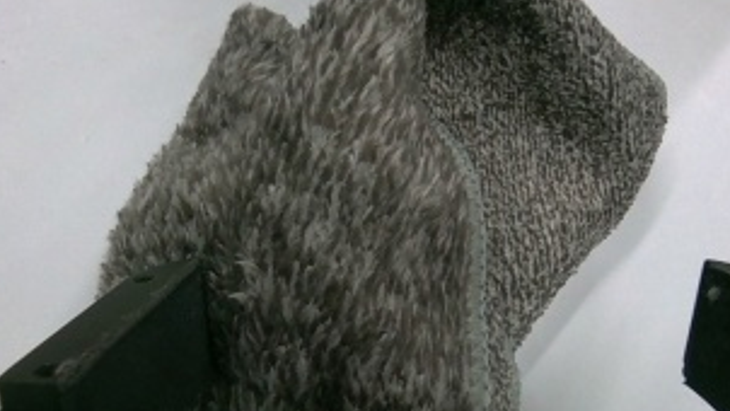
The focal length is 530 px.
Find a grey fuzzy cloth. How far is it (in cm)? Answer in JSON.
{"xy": [392, 180], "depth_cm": 9.6}
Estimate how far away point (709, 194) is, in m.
0.177
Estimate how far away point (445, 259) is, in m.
0.108
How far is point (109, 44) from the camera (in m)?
0.193
